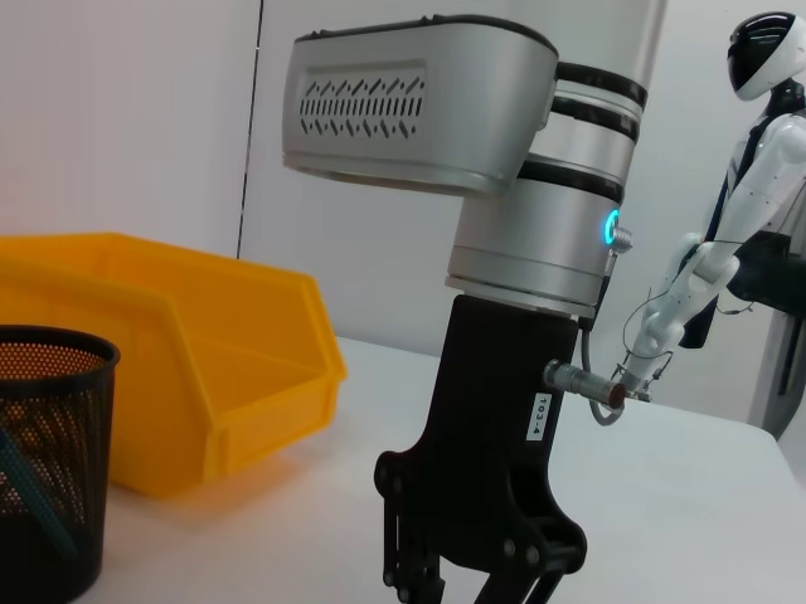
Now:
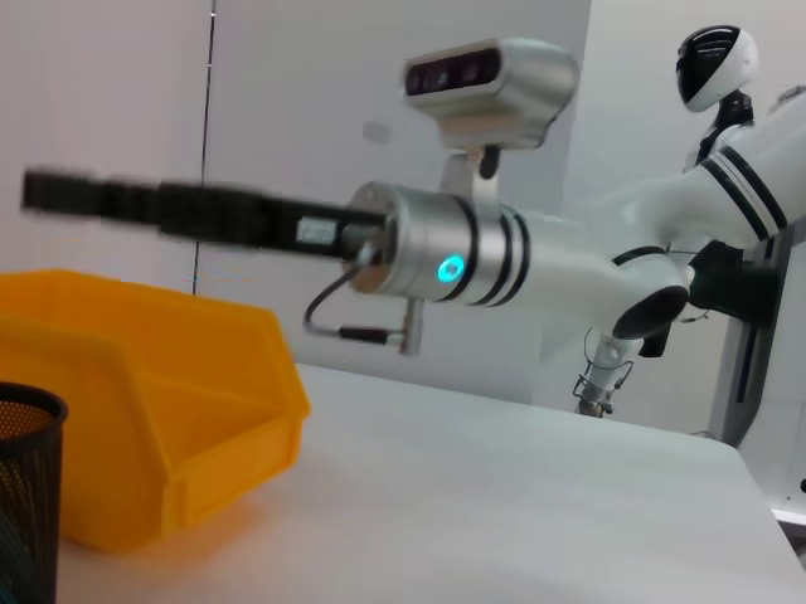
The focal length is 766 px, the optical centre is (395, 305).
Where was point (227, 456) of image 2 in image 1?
[266, 410]
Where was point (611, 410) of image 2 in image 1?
[648, 400]
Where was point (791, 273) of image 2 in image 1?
out of view
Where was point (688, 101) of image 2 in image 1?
[738, 89]
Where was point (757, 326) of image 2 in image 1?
[802, 320]
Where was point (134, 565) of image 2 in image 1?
[176, 509]
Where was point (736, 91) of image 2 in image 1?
[788, 79]
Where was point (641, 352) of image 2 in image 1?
[682, 343]
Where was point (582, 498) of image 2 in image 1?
[611, 472]
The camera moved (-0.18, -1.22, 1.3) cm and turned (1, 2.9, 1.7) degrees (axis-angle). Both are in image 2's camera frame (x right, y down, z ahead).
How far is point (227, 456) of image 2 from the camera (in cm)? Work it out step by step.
Match in image 1: (266, 410)
Lens distortion: small
Without the rotation = (266, 410) rotated by (-1, -2.9, -1.7) degrees = (229, 429)
Disparity in y = 429 - 456 = -27 px
Pixels from centre = 429 - 305 = 124 px
Depth = (focal length * move down - pixels from centre * move ahead) / disparity = (766 * (-1.22) - 124 * 1.3) / (-27) = (-934.52 - 161.2) / (-27) = -1095.72 / (-27) = 40.6 cm
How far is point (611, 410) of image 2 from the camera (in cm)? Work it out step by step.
Match in image 1: (648, 400)
Lens distortion: small
Without the rotation = (648, 400) rotated by (-1, -2.9, -1.7) degrees = (609, 405)
Disparity in y = 405 - 410 = -5 px, too small to triangulate
Depth ≈ 199.6 cm
